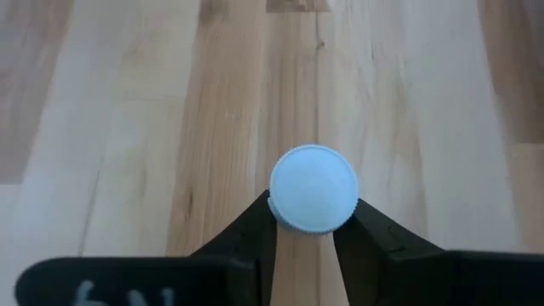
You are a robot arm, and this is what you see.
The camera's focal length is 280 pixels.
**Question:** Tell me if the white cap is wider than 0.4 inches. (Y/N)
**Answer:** Y.

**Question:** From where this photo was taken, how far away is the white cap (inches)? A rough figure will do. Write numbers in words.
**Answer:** Three inches.

